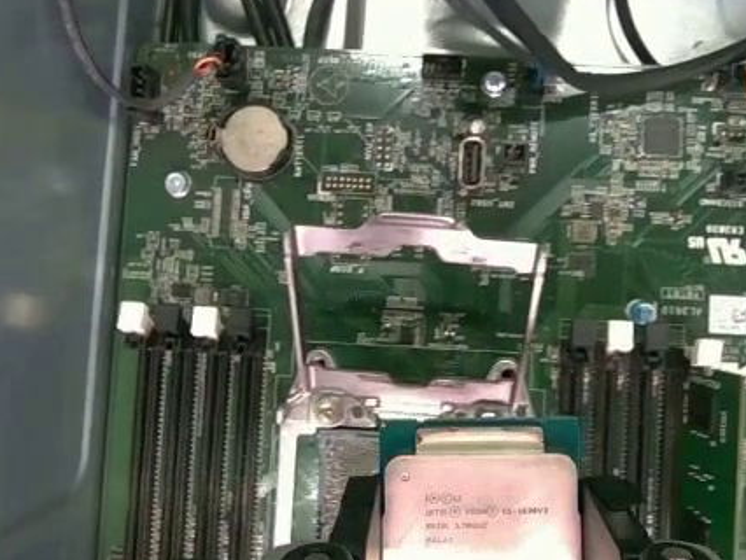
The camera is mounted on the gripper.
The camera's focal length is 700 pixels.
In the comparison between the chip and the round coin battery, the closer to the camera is the chip.
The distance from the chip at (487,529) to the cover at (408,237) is 9 cm.
